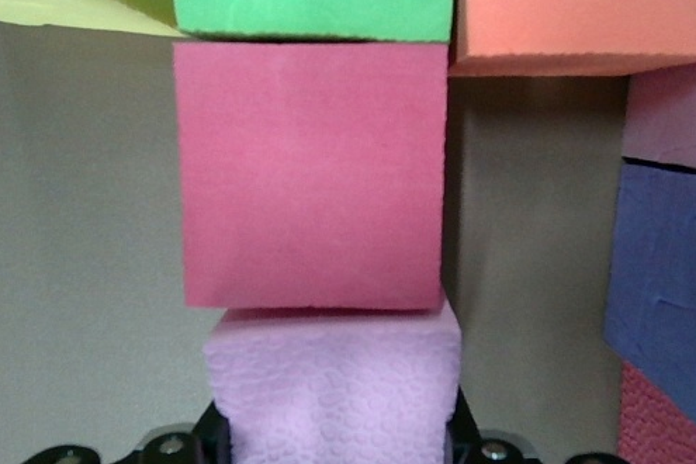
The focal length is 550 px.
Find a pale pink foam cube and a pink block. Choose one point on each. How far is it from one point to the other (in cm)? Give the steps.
Pale pink foam cube: pixel (338, 401), depth ≈ 12.4 cm
Pink block: pixel (312, 142), depth ≈ 11.8 cm
Offset in the image plane ≈ 5.8 cm
Depth offset = 12.4 − 11.8 = 0.6 cm
Total distance = √(offset in the image plane² + depth offset²) = √(5.8² + 0.6²) = 5.8 cm
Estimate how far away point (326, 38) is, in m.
0.117
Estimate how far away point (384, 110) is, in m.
0.116
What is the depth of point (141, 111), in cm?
17.6
